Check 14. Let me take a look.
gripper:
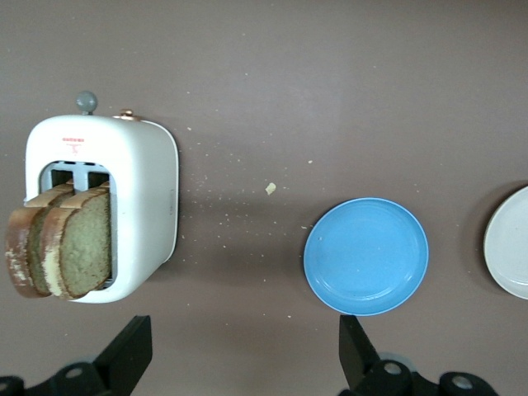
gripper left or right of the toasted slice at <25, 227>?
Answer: right
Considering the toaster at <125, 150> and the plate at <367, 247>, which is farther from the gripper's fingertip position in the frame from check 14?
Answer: the plate
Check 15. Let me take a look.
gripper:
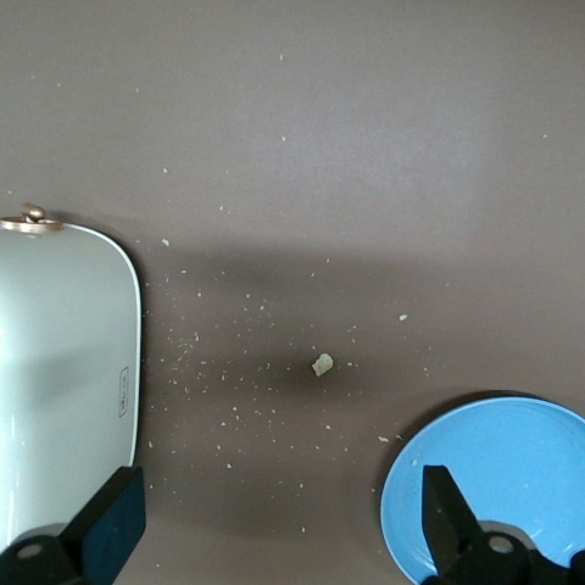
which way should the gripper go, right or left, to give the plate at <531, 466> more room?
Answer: left
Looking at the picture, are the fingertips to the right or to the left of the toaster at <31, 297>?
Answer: right
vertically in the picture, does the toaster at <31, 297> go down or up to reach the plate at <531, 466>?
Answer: down
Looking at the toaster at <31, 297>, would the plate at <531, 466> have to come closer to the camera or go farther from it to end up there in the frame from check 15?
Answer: closer
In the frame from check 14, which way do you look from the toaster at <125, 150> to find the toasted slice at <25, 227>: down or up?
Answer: down
